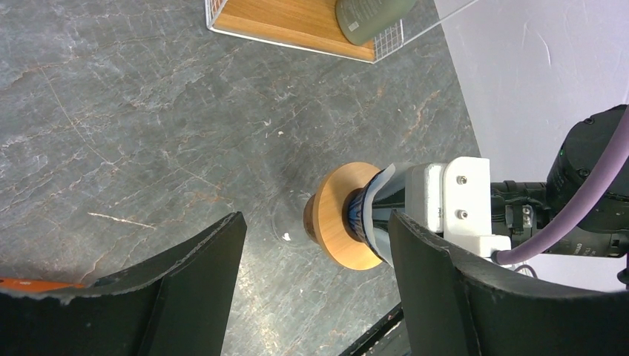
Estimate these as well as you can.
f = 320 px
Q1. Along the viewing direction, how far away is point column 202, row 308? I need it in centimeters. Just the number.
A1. 9.4

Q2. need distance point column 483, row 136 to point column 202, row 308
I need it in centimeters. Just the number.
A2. 82.9

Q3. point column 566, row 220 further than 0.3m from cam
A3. no

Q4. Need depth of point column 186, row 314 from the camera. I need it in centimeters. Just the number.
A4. 8.3

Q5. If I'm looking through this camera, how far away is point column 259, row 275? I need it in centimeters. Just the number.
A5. 43.6

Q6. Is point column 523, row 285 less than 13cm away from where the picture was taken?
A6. yes

